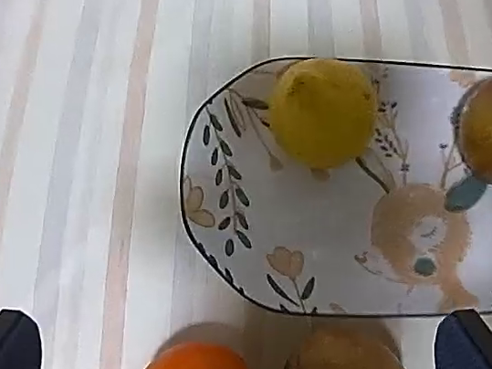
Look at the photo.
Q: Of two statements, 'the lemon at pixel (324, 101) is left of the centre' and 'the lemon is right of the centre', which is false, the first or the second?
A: the first
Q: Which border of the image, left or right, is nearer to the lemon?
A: right
